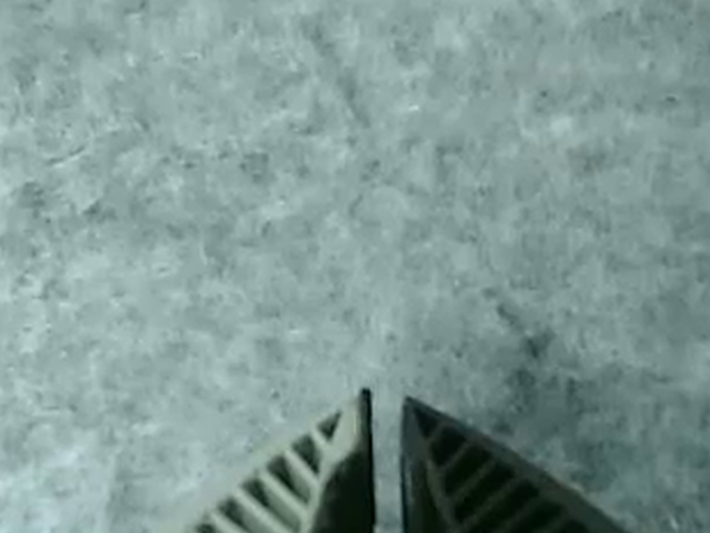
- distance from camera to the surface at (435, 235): 0.158 m.
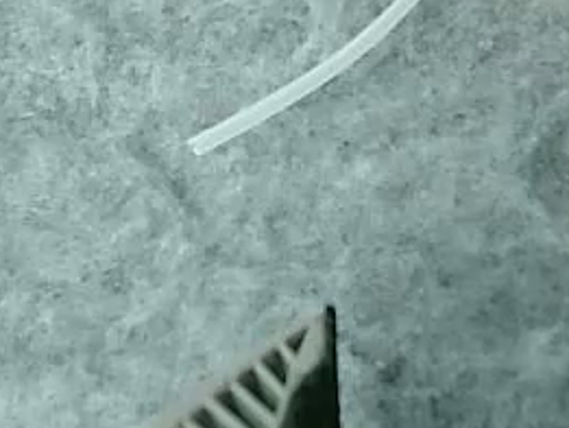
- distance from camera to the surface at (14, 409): 0.170 m.
